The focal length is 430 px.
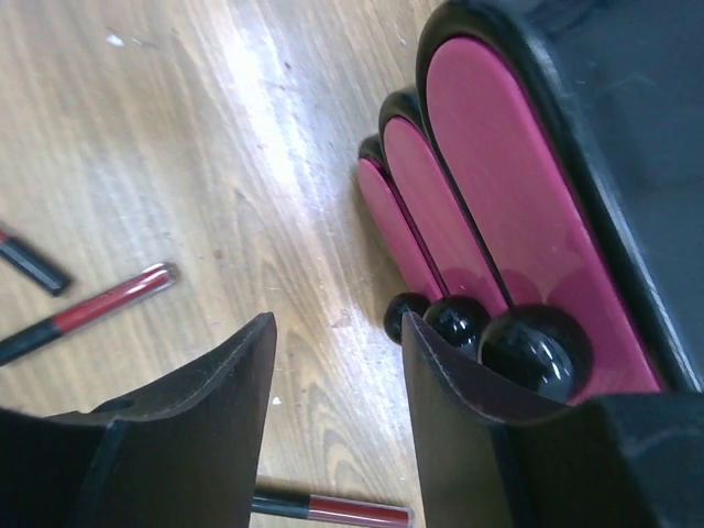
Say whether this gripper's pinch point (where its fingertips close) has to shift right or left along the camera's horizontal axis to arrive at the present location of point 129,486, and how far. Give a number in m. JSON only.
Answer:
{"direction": "left", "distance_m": 0.024}

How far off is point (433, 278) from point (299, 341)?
9.6 centimetres

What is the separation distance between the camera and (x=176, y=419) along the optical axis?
69mm

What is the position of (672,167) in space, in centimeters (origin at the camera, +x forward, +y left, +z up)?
(9.4, -7.0, 2.2)

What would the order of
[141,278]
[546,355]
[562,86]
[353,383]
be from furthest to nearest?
[353,383] > [141,278] > [546,355] > [562,86]

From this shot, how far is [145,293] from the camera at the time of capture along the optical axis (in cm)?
24.5

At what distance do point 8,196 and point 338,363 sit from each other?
0.21 metres

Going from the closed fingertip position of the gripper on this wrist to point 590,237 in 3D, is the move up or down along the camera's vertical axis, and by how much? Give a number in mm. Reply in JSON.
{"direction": "up", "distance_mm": 26}

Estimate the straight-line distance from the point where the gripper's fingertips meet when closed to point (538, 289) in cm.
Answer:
6.5

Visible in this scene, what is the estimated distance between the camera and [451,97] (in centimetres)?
12.4

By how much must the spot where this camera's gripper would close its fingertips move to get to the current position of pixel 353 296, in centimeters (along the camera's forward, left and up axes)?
(12.0, -0.5, 0.1)

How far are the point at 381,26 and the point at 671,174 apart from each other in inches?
9.06

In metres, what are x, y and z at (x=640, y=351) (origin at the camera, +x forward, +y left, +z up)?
(0.099, -0.067, -0.020)

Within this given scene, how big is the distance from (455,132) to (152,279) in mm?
190

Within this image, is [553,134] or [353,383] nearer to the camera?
[553,134]

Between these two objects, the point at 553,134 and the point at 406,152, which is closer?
the point at 553,134

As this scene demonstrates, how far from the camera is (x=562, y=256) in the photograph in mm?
109

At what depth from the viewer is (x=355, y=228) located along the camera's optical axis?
0.27 m

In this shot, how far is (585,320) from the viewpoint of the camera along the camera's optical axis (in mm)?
112

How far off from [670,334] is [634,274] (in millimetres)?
16

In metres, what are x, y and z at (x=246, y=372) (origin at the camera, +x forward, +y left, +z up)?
(0.111, 0.028, -0.027)

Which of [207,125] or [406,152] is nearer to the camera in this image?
[406,152]

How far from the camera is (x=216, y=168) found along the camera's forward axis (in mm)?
258

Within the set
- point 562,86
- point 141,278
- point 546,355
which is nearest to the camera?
point 562,86

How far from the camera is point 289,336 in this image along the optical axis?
0.864 feet

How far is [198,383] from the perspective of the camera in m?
0.09

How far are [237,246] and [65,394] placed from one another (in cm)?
12.8
